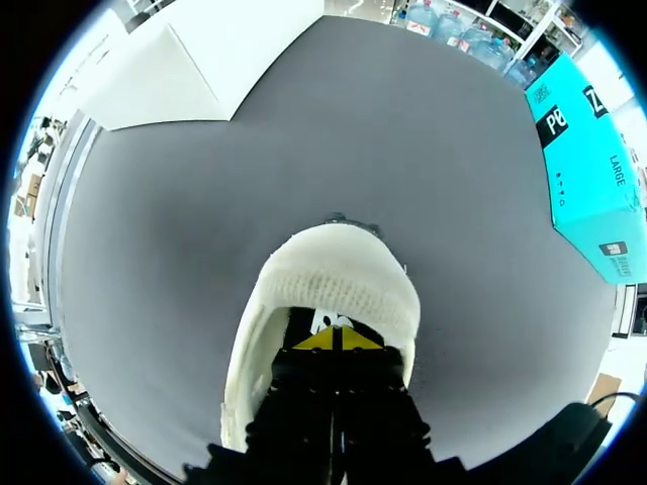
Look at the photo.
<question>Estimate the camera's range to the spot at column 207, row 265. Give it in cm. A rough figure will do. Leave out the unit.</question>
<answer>16</answer>
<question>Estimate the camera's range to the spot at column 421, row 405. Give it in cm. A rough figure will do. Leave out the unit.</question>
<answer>15</answer>
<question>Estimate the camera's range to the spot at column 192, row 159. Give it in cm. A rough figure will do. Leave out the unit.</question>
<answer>17</answer>
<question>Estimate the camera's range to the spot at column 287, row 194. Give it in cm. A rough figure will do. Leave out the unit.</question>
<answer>16</answer>
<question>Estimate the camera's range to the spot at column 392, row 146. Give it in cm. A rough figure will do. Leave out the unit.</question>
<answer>17</answer>
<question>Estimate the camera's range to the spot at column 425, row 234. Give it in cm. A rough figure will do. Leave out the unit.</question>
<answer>16</answer>
